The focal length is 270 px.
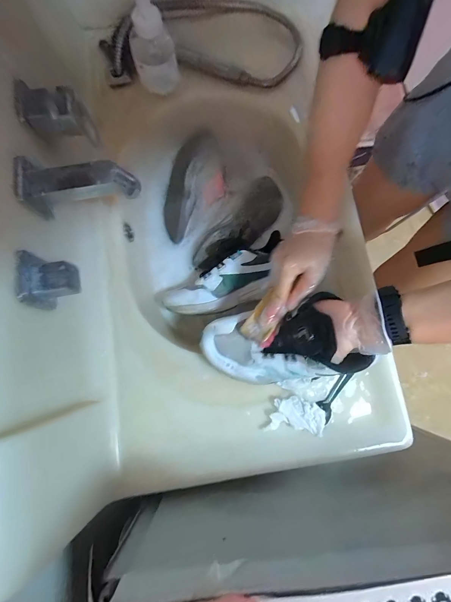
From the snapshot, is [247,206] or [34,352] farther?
[247,206]

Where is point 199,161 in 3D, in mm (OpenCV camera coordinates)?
(-50, -273, 536)

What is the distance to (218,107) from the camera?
51.6cm

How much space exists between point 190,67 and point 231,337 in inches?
19.38

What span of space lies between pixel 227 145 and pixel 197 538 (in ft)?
2.06

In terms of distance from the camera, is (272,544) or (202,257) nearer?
(272,544)

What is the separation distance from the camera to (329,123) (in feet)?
1.12

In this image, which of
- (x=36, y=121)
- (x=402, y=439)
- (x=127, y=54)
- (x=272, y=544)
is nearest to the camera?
(x=272, y=544)

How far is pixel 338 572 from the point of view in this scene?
9.18 inches

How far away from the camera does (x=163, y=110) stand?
1.613ft

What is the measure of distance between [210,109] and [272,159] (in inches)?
6.04

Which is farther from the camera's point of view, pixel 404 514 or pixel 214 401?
pixel 214 401

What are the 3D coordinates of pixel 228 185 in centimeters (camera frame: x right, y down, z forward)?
(0.6, -23.7, 56.3)

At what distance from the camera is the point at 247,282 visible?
0.48m

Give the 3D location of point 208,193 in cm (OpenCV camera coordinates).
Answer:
(-3.4, -21.5, 54.9)

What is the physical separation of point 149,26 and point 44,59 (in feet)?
0.73

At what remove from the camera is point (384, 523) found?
0.938 ft

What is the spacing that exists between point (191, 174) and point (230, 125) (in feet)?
0.42

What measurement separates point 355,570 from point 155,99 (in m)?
0.68

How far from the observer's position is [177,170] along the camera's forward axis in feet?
1.76

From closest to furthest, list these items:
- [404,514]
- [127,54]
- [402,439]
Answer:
[404,514] < [402,439] < [127,54]

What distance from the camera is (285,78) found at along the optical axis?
1.653 ft

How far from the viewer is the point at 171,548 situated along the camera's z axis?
0.917ft
